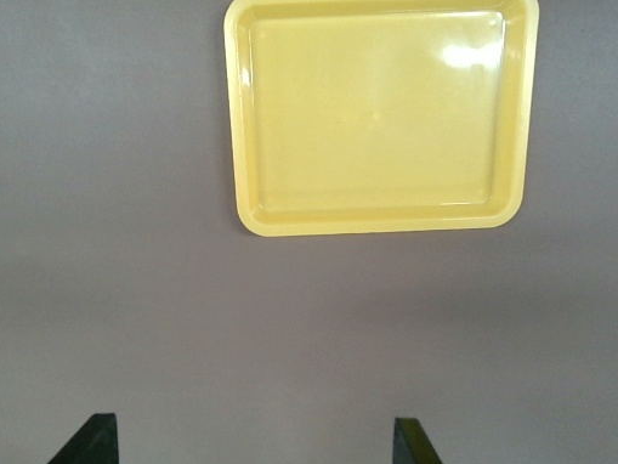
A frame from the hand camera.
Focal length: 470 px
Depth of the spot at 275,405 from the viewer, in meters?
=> 0.636 meters.
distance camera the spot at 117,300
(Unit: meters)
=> It's about 0.596 meters away.
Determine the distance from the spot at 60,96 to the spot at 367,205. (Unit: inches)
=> Roughly 15.1 inches.
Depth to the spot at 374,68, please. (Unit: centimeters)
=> Looks like 54.6 centimeters.
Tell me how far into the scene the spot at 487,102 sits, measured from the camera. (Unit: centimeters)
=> The depth is 55.8 centimeters.
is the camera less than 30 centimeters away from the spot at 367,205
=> No.
